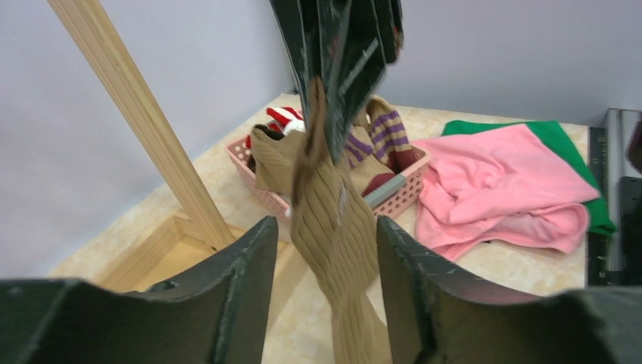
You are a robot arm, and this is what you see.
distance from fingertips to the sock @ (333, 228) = 2.0 cm
